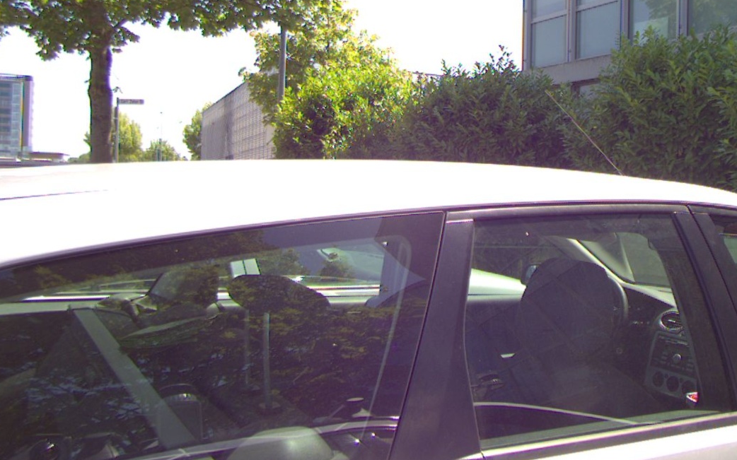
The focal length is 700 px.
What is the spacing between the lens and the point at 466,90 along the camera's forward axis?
8.89 meters

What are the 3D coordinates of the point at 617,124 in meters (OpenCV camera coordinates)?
(2.76, -1.12, 7.43)

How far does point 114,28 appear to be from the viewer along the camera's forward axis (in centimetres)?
935

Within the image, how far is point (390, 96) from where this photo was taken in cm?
1162

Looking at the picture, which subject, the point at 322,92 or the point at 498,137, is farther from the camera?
the point at 322,92

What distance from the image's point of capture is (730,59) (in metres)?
5.71

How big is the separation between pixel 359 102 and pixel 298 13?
2.66 m

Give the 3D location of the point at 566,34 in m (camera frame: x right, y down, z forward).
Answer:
(3.71, -3.51, 12.60)

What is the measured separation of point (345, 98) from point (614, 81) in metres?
6.45

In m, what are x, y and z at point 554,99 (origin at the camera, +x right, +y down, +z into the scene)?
(2.25, -1.51, 8.18)

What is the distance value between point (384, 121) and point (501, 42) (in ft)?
8.03

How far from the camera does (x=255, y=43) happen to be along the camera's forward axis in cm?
1919

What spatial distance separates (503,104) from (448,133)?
81cm

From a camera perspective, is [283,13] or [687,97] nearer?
[687,97]

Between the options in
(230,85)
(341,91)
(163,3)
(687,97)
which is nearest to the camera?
(687,97)

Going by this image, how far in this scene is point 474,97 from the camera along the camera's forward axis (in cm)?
877

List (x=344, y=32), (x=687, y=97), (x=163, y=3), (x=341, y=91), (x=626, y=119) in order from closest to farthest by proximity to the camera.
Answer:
1. (x=687, y=97)
2. (x=626, y=119)
3. (x=163, y=3)
4. (x=341, y=91)
5. (x=344, y=32)

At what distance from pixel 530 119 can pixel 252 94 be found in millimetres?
12879

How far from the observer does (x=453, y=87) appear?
8986 millimetres

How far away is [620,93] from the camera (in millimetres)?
7063

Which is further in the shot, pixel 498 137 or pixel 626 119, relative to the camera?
pixel 498 137

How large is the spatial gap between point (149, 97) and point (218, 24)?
7.02 m

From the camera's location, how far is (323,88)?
1299 centimetres
